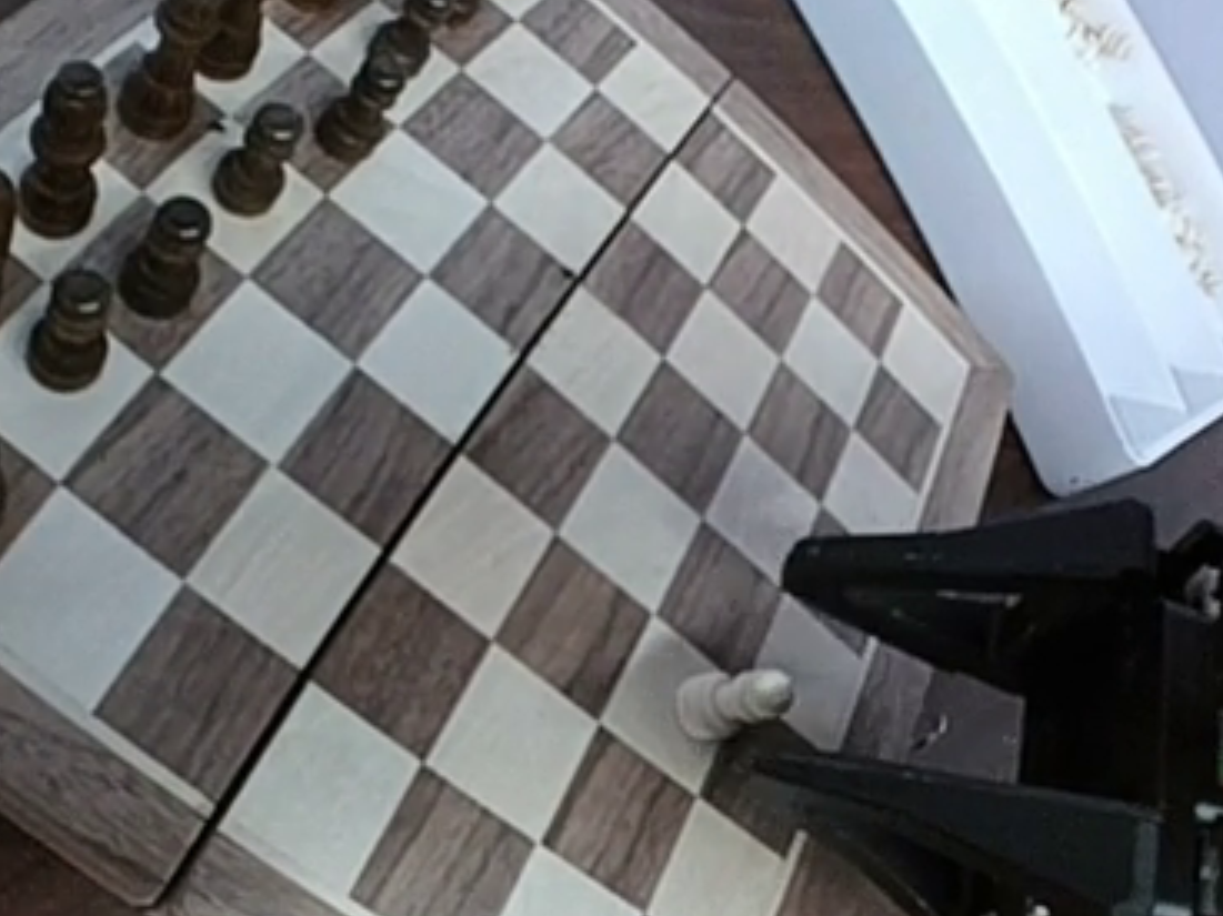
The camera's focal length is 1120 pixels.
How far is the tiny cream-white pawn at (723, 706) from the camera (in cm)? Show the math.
Real size ≈ 2.6 cm
Edges: (677, 710), (790, 701)
Size in pixels = √((790 − 677)² + (710 − 701)²) = 113 px
Depth = focal length × real size ÷ size in pixels = 1120 × 2.6 ÷ 113 = 25.8 cm
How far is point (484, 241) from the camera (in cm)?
25.7
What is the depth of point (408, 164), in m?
0.25
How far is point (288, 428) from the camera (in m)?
0.22
